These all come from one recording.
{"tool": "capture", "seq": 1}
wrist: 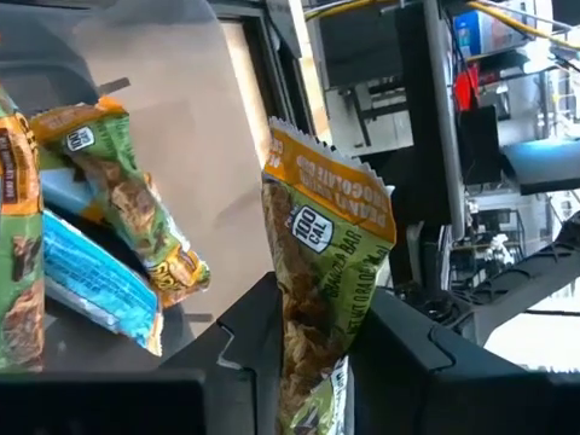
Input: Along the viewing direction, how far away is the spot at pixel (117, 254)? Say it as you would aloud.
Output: Eighteen centimetres.
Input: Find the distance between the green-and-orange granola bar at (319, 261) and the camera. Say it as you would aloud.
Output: Eight centimetres.
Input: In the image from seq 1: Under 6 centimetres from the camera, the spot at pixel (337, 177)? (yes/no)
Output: No.
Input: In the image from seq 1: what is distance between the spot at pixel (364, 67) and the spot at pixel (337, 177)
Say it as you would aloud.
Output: Three hundred twenty-two centimetres.
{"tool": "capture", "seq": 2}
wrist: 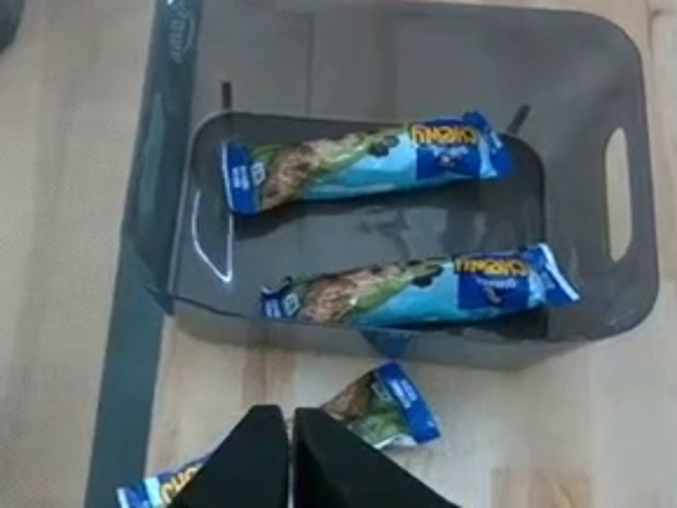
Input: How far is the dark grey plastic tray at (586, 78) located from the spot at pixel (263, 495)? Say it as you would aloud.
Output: Thirty-one centimetres.
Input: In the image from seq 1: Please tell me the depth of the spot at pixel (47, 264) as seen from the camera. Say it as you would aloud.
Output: Fourteen centimetres.
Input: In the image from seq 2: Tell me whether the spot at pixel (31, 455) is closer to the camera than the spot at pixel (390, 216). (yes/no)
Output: Yes.
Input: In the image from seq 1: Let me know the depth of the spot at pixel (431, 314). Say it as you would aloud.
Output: Forty-one centimetres.
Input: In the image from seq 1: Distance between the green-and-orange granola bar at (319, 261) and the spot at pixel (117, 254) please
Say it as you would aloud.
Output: Fourteen centimetres.
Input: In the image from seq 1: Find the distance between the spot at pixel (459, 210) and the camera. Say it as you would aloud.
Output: Seventy-one centimetres.
